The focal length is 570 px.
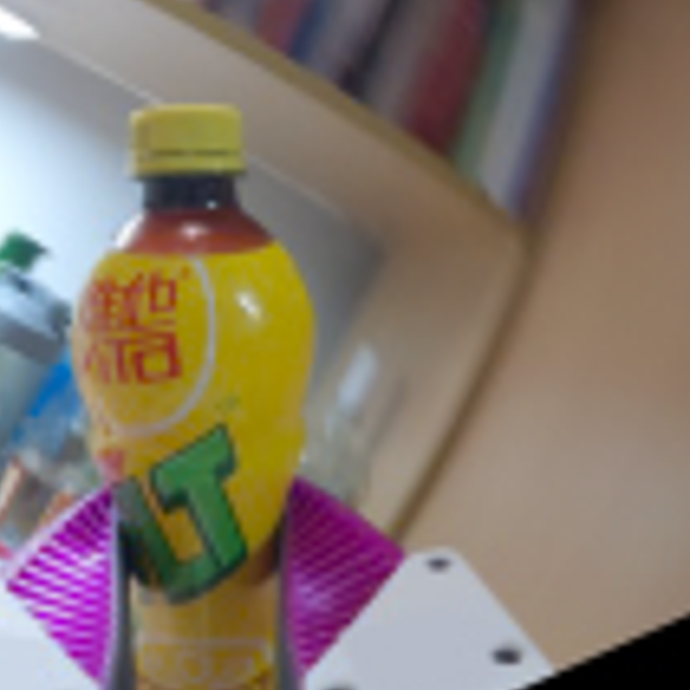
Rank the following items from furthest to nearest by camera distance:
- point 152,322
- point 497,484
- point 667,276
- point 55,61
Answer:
point 55,61, point 497,484, point 667,276, point 152,322

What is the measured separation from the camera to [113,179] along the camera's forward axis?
0.663 m

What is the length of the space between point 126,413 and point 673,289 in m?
0.382

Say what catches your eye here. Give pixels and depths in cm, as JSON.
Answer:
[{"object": "yellow bottle", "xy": [205, 413], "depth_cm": 9.9}]

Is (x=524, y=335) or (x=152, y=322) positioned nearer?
(x=152, y=322)

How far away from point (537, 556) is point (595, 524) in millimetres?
50

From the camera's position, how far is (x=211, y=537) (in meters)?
0.108

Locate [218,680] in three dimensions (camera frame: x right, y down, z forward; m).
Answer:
(-0.026, 0.088, 0.125)

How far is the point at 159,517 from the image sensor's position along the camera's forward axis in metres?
0.106

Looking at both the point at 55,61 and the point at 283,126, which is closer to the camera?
the point at 283,126

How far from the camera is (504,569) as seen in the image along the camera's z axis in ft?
1.247

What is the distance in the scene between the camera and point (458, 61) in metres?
0.511

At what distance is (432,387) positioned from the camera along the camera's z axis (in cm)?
52.7

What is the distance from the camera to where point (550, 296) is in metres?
0.475

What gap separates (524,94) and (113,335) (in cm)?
51.1

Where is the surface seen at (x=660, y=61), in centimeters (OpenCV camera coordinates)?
(32.1, -23.9, 42.3)

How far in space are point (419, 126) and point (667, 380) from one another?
0.316 metres

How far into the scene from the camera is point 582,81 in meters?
0.527
